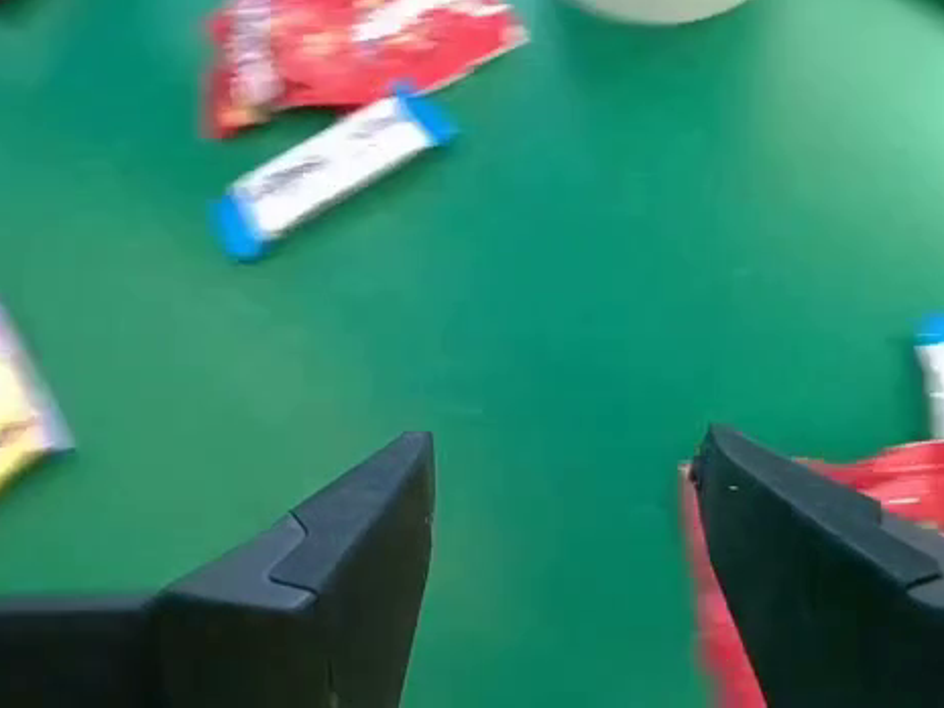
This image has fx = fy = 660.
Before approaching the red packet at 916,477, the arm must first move 11 cm right and 5 cm down.
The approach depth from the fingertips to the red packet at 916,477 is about 8 cm.
